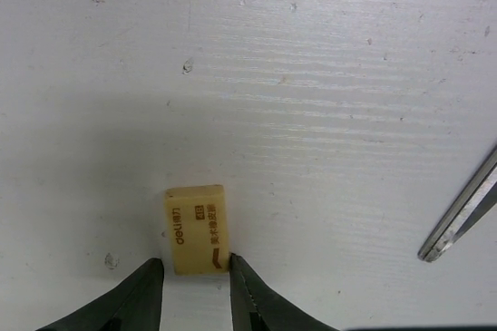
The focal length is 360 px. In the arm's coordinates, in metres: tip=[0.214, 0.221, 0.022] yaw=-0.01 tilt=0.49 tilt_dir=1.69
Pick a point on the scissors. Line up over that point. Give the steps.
Scissors: at (477, 197)
Spot straight below the gripper: (195, 264)
Offset right in the image ≈ 0.108 m
Offset up in the image ≈ 0.029 m
Image right, in the arm's axes = (cos(yaw), sin(yaw)) = (cos(-0.01), sin(-0.01)) = (1.000, -0.010)
Image up, in the arm's axes = (-sin(yaw), cos(yaw)) = (0.010, 1.000)
Move = offset right · image right + offset up · image up = 0.108 · (1.000, -0.010) + 0.029 · (0.010, 1.000) = (0.108, 0.028) m
New position = tip + move = (0.214, 0.221) + (0.108, 0.028) = (0.322, 0.249) m
Distance to move = √(0.108² + 0.028²) = 0.112 m
Lined up before the move (within 0.02 m)? 0.112 ≥ 0.02, so no
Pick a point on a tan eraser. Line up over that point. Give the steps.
Tan eraser: at (195, 209)
Spot straight below the gripper: (195, 264)
Offset right in the image ≈ 0.001 m
Offset up in the image ≈ 0.026 m
Image right, in the arm's axes = (cos(yaw), sin(yaw)) = (cos(-0.01), sin(-0.01)) = (1.000, -0.010)
Image up, in the arm's axes = (-sin(yaw), cos(yaw)) = (0.010, 1.000)
Move = offset right · image right + offset up · image up = 0.001 · (1.000, -0.010) + 0.026 · (0.010, 1.000) = (0.001, 0.026) m
New position = tip + move = (0.214, 0.221) + (0.001, 0.026) = (0.215, 0.247) m
Distance to move = √(0.001² + 0.026²) = 0.026 m
Lined up before the move (within 0.02 m)? 0.026 ≥ 0.02, so no
